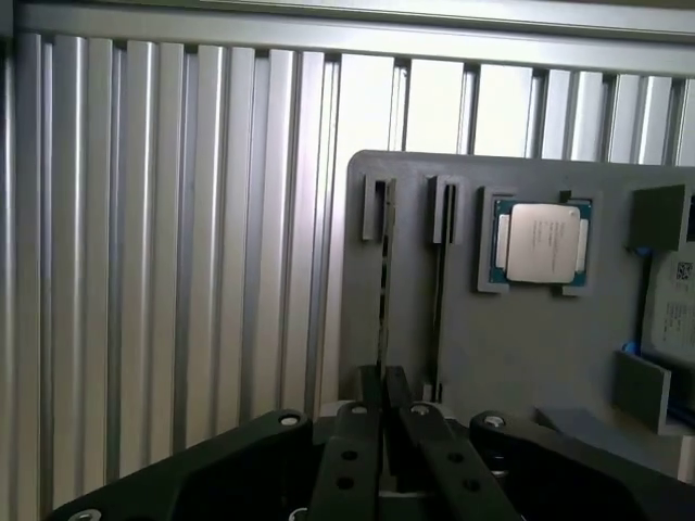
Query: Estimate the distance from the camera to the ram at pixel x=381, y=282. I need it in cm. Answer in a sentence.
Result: The distance between the lens and the ram at pixel x=381, y=282 is 24 cm.
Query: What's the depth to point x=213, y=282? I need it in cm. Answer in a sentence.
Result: Point x=213, y=282 is at a depth of 25 cm.
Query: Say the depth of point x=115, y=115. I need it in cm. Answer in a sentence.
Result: Point x=115, y=115 appears at a camera distance of 24 cm.
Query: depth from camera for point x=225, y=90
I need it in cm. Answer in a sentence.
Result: The z-distance from the camera to point x=225, y=90 is 24 cm.
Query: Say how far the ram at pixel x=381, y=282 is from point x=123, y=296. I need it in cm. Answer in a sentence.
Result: The actual distance between the ram at pixel x=381, y=282 and point x=123, y=296 is close to 15 cm.
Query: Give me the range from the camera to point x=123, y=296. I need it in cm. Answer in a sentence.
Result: The distance between the camera and point x=123, y=296 comes out to 25 cm.
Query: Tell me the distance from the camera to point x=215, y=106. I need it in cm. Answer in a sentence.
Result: Point x=215, y=106 is at a depth of 24 cm.
